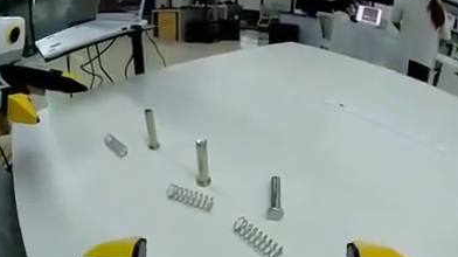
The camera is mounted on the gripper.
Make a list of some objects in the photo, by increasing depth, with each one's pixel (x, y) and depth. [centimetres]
- metal bolt: [275, 213], 24.2 cm
- metal spring: [191, 198], 26.3 cm
- metal bolt: [203, 179], 28.2 cm
- metal bolt: [153, 144], 34.0 cm
- gray mesh chair: [326, 20], 240.2 cm
- computer monitor: [366, 14], 277.0 cm
- gray mesh chair: [269, 14], 538.9 cm

